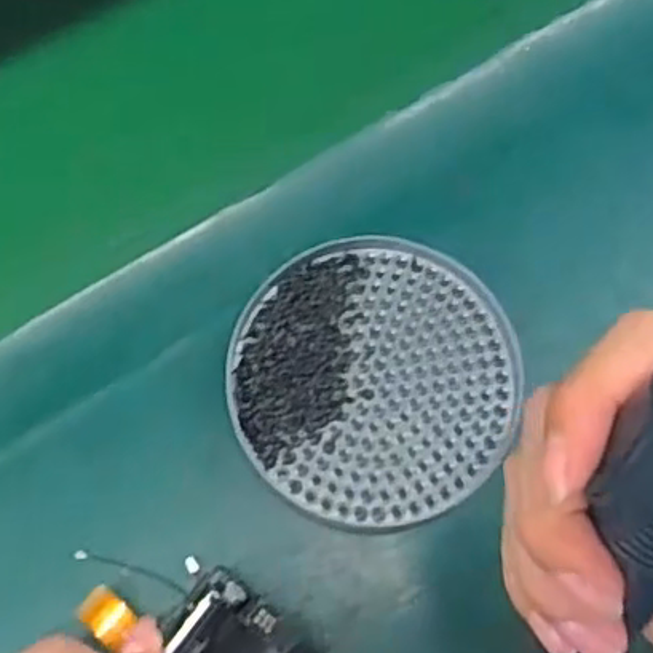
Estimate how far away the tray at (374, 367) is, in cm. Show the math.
Opposite edges: (225, 383), (524, 383)
Actual span ≈ 12.2 cm
Span in the image = 524 - 225 = 299 px
Focal length ≈ 920 px
Depth = focal length × actual span / span in the image = 920 × 12.2 / 299 = 37.5 cm
